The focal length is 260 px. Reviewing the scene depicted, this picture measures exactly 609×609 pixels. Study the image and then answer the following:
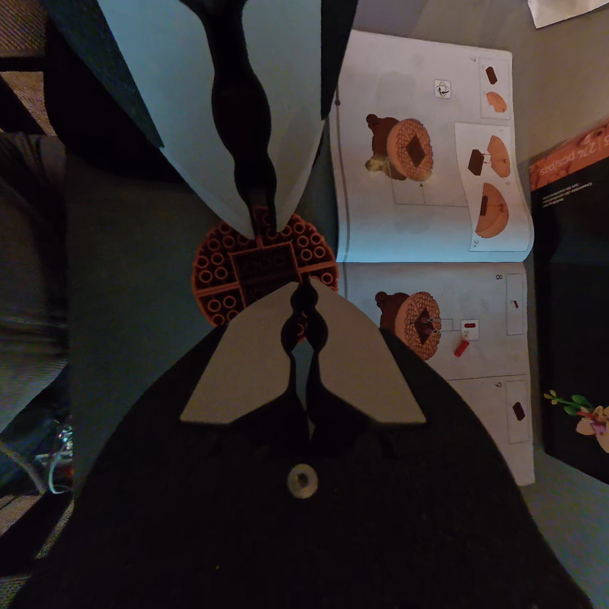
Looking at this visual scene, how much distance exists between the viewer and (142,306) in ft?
0.597

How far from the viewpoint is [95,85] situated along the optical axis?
0.167 metres

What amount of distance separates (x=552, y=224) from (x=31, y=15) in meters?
0.500

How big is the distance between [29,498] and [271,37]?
4.038 ft

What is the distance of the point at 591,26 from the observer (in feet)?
0.832

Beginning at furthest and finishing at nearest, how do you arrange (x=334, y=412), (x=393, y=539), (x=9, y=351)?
(x=9, y=351), (x=334, y=412), (x=393, y=539)

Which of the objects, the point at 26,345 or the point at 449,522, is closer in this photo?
the point at 449,522

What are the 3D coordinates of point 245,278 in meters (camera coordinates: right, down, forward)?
(-0.033, -0.015, 0.142)

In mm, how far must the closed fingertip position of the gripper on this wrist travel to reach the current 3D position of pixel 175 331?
105

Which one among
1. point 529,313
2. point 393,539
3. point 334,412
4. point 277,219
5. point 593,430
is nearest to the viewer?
point 393,539

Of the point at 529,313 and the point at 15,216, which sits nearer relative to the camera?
the point at 15,216

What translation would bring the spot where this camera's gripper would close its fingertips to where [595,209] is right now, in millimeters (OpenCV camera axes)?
(219, -61, 48)

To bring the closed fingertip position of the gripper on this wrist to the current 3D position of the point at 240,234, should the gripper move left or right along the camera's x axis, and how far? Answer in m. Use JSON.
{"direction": "left", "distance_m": 0.034}

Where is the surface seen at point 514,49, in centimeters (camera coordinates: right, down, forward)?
(19.6, -23.8, 23.9)

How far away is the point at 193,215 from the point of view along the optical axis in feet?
0.620

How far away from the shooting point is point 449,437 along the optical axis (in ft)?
0.198

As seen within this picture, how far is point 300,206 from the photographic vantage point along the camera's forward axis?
7.97 inches

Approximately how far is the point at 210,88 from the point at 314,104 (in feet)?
0.125

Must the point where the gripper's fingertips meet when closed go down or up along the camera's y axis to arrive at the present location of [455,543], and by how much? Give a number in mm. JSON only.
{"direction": "down", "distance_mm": 49}

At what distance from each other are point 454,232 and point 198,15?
20.9 cm

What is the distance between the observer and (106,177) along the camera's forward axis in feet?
0.591

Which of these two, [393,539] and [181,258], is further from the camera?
[181,258]

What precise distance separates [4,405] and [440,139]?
384 millimetres

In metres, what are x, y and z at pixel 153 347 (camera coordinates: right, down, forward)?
(-0.107, 0.031, 0.182)

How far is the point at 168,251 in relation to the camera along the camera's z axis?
0.186m

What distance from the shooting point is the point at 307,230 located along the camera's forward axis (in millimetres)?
151

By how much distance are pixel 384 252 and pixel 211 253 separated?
0.134 metres
